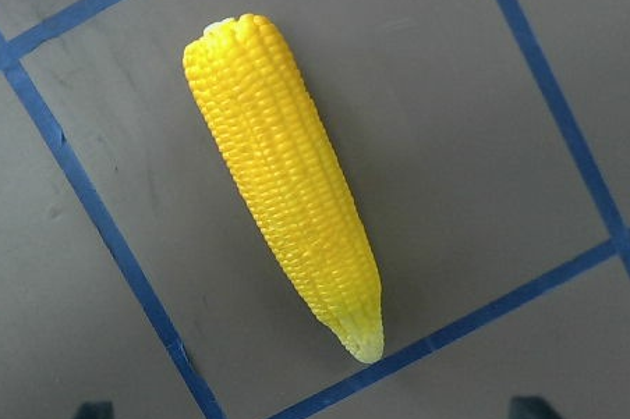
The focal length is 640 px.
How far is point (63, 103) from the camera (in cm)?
33.2
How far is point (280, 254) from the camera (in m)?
0.313
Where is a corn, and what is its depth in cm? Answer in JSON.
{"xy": [287, 188], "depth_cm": 29.7}
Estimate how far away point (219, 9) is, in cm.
32.9
